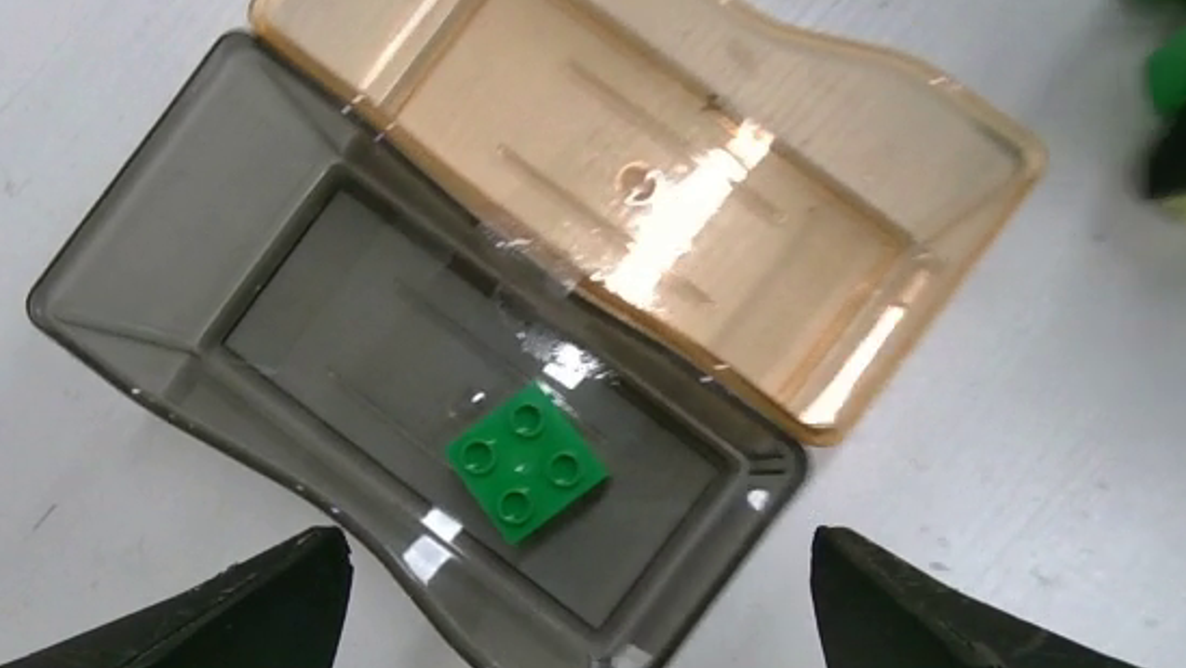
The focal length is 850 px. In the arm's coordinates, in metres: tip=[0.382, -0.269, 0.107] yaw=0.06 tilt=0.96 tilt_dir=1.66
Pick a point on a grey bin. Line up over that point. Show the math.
Grey bin: pixel (344, 355)
Spot straight below the gripper: (602, 534)
Error right in the picture ≈ -0.074 m
Error up in the picture ≈ 0.052 m
Picture right, in the arm's axes = (cos(yaw), sin(yaw)) = (cos(0.06), sin(0.06)) = (0.998, 0.060)
Picture up, in the arm's axes = (-sin(yaw), cos(yaw)) = (-0.060, 0.998)
Move = error right × picture right + error up × picture up = -0.074 × (0.998, 0.060) + 0.052 × (-0.060, 0.998) = (-0.077, 0.047) m
Goal = tip + move = (0.382, -0.269) + (-0.077, 0.047) = (0.305, -0.222) m
Distance to move = √((-0.077)² + 0.047²) = 0.090 m
Lined up to begin with (within 0.02 m)? 0.090 ≥ 0.02, so no
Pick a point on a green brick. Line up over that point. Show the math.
Green brick: pixel (530, 465)
Spot straight below the gripper: (602, 534)
Error right in the picture ≈ -0.017 m
Error up in the picture ≈ 0.018 m
Picture right, in the arm's axes = (cos(yaw), sin(yaw)) = (cos(0.06), sin(0.06)) = (0.998, 0.060)
Picture up, in the arm's axes = (-sin(yaw), cos(yaw)) = (-0.060, 0.998)
Move = error right × picture right + error up × picture up = -0.017 × (0.998, 0.060) + 0.018 × (-0.060, 0.998) = (-0.018, 0.017) m
Goal = tip + move = (0.382, -0.269) + (-0.018, 0.017) = (0.364, -0.252) m
Distance to move = √((-0.018)² + 0.017²) = 0.025 m
Lined up to begin with (within 0.02 m)? 0.025 ≥ 0.02, so no
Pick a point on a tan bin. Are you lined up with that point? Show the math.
Tan bin: pixel (644, 182)
Spot straight below the gripper: (602, 534)
Error right in the picture ≈ 0.013 m
Error up in the picture ≈ 0.100 m
Picture right, in the arm's axes = (cos(yaw), sin(yaw)) = (cos(0.06), sin(0.06)) = (0.998, 0.060)
Picture up, in the arm's axes = (-sin(yaw), cos(yaw)) = (-0.060, 0.998)
Move = error right × picture right + error up × picture up = 0.013 × (0.998, 0.060) + 0.100 × (-0.060, 0.998) = (0.007, 0.101) m
Goal = tip + move = (0.382, -0.269) + (0.007, 0.101) = (0.389, -0.168) m
Distance to move = √(0.007² + 0.101²) = 0.101 m
Lined up (within 0.02 m)? 0.101 ≥ 0.02, so no
